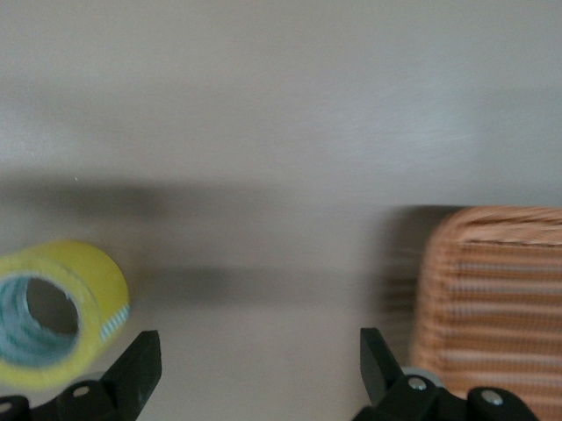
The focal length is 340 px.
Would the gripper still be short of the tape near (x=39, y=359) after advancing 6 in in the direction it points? No.
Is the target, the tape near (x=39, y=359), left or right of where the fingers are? Left.
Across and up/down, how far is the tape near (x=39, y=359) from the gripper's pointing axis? Left: 6.8 in and down: 2.4 in.
